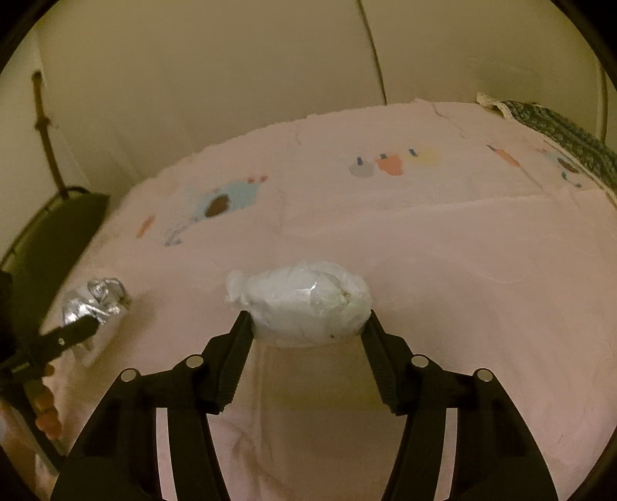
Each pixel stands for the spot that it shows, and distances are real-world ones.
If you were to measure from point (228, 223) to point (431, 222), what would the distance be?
0.217 m

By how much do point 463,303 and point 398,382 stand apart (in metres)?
0.089

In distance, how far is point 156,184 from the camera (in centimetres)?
57.0

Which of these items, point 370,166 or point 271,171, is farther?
point 271,171

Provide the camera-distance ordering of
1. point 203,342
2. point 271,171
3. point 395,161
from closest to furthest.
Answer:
point 203,342 < point 395,161 < point 271,171

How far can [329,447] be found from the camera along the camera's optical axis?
91 millimetres

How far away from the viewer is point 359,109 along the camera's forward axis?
526 mm

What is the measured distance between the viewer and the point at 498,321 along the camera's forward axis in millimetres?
106

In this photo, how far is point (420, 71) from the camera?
43.5cm

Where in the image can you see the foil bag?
[95, 303]

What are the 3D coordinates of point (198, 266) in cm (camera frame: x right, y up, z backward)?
(-10.9, -0.9, -22.8)

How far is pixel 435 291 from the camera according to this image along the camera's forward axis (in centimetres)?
13.6

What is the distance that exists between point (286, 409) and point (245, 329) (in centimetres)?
5.4

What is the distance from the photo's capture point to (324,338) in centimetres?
10.1

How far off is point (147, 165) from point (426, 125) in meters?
0.853

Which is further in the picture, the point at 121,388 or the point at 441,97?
the point at 441,97

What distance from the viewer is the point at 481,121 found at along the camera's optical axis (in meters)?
0.336

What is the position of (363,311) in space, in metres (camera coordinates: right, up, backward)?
(0.026, -0.024, -0.100)
